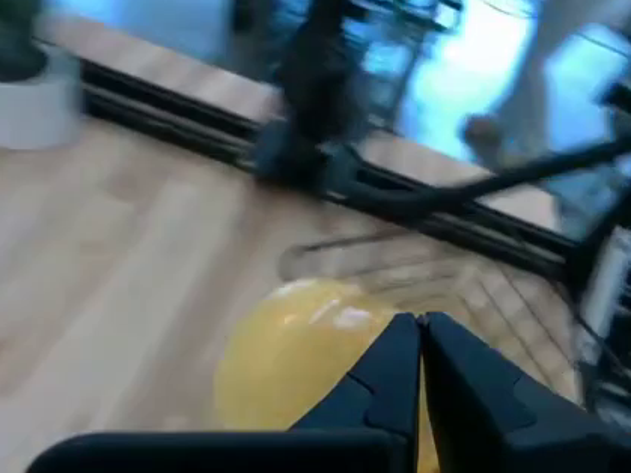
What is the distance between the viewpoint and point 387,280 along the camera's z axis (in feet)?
1.718

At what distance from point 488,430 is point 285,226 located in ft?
1.618

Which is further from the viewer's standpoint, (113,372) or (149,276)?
(149,276)

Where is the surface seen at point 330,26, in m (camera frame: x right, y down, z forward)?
(0.016, -0.198, 0.465)

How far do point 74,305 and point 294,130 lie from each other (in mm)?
274

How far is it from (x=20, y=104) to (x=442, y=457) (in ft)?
1.795

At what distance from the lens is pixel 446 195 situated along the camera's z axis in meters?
0.555

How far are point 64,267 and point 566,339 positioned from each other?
0.516m

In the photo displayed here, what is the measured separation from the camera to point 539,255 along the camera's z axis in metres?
0.599

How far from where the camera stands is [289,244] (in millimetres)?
532

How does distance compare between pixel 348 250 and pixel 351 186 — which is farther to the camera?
pixel 351 186

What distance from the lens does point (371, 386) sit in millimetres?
70

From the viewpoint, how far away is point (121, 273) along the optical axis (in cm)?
46.2

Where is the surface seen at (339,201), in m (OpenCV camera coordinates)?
(0.030, -0.042, 0.583)

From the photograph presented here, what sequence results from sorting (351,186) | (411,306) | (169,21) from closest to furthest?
(411,306)
(351,186)
(169,21)

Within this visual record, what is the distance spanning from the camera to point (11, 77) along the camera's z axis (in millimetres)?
503

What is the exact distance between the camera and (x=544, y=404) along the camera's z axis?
0.061 m
